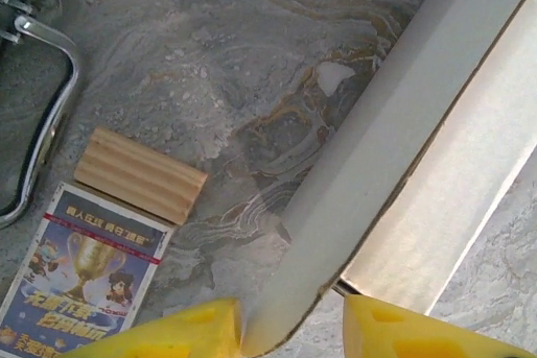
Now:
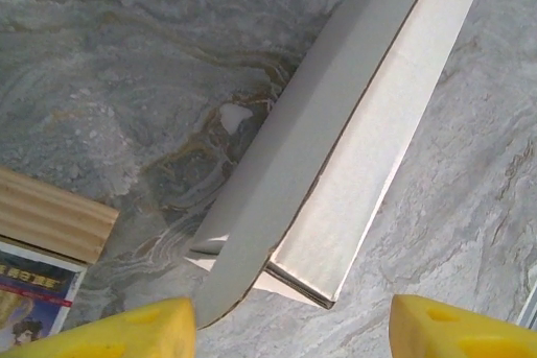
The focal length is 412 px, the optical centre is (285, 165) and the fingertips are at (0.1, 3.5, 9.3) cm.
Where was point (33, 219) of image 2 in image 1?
[128, 178]
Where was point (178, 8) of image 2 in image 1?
out of view
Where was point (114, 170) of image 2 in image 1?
[205, 133]
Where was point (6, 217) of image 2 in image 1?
[106, 175]
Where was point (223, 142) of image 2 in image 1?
[319, 104]
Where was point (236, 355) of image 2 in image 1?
[323, 333]
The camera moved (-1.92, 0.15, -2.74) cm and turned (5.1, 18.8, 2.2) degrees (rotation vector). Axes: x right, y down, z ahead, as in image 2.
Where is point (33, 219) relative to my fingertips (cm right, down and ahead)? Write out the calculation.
Match in image 1: (128, 178)
Lens distortion: small
Without the rotation = (128, 178) rotated by (-5.1, -18.8, -2.2) degrees = (-57, 232)
Parallax in x = -57 - 33 = -90 px
Pixels from centre = -57 - 285 = -342 px
Depth = (focal length * move right - pixels from centre * move ahead) / parallax = (412 * (-1.92) - (-342) * (-2.74)) / (-90) = (-791.04 - 937.08) / (-90) = -1728.12 / (-90) = 19.2 cm
Right of the camera: about -11.9 cm
Down from the camera: about 2.6 cm
From the fingertips = (right, down, depth) - fingertips = (-11.9, 2.6, 19.2) - (0.1, 3.5, 9.3) = (-12.0, -0.9, 9.9) cm
Is that point where the fingertips would close? no
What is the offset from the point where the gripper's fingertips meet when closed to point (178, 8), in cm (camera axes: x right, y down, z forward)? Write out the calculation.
Match in image 1: out of view, so can't triangulate
Estimated depth: about 25.3 cm
Right of the camera = (x - centre x) * depth / focal length = (178 - 285) * 25.3 / 412 = -6.6 cm
Down from the camera = (y - centre y) * depth / focal length = (8 - 165) * 25.3 / 412 = -9.6 cm
From the fingertips = (right, down, depth) - fingertips = (-6.6, -9.6, 25.3) - (0.1, 3.5, 9.3) = (-6.7, -13.1, 16.0) cm
Is that point where the fingertips would close? no
